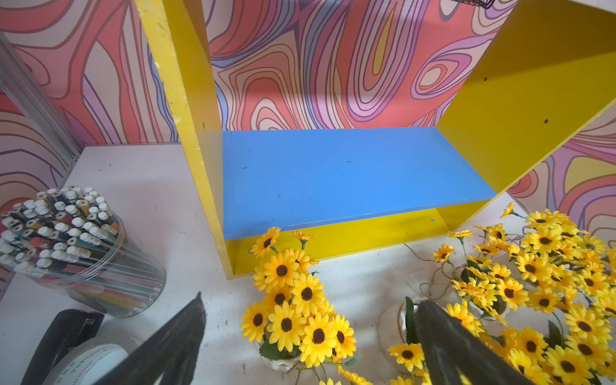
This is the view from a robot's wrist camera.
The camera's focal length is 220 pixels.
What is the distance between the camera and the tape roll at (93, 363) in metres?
Approximately 0.279 metres

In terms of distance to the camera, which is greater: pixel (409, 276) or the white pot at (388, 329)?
Pixel (409, 276)

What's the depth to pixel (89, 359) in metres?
Approximately 0.271 metres

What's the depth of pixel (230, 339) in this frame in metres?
Approximately 0.325 metres

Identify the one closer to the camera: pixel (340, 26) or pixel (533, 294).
Pixel (533, 294)

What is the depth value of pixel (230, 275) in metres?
Approximately 0.363 metres

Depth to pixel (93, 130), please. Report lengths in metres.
Approximately 0.498 metres

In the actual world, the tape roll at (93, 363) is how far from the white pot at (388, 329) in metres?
Approximately 0.407 metres

